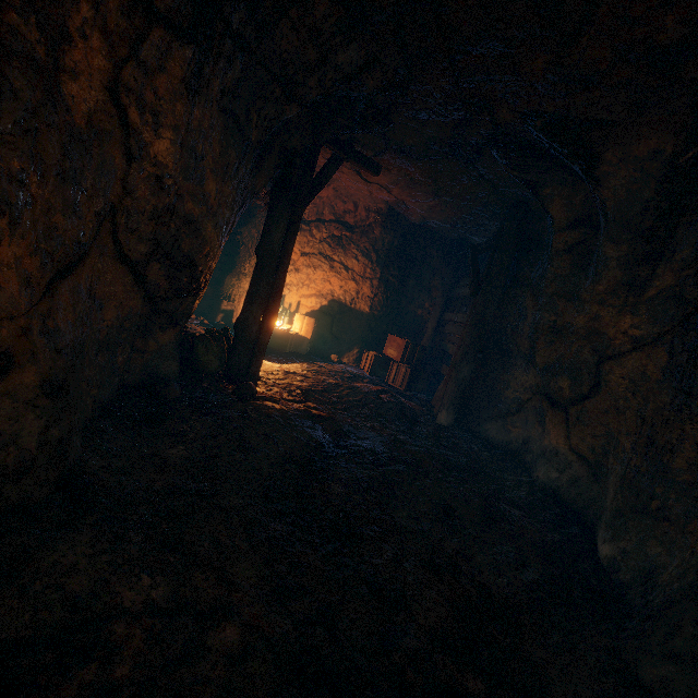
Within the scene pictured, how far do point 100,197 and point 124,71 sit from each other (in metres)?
0.83

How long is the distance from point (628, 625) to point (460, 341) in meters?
5.33

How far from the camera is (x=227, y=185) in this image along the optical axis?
406 cm

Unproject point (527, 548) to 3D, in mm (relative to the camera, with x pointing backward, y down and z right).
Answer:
(-3420, 1950, 1747)

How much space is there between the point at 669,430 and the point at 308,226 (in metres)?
8.87

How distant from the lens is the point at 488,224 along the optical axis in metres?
8.26

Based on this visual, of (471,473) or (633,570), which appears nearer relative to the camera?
(633,570)

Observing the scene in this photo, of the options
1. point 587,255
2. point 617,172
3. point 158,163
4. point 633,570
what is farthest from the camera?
point 587,255

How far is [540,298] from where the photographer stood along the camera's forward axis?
18.2ft

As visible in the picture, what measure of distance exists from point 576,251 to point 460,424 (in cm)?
396

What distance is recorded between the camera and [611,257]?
168 inches

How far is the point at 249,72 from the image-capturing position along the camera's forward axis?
3.71 m

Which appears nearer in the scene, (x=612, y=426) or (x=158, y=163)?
(x=158, y=163)

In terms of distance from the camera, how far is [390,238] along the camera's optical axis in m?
10.0

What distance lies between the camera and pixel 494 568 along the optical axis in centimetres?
294

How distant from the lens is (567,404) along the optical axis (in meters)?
4.79

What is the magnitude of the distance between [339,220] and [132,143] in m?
7.91

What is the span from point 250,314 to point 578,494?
17.2 ft

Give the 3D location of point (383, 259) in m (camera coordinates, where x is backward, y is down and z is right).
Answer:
(-10.26, -2.64, 1.01)

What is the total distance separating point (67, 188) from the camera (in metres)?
2.18

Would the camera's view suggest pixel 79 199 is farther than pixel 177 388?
No

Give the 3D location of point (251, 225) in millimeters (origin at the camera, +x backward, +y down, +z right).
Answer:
(-9555, -3389, -2672)

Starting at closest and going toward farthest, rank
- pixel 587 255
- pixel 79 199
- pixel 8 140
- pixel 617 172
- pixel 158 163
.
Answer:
pixel 8 140
pixel 79 199
pixel 158 163
pixel 617 172
pixel 587 255
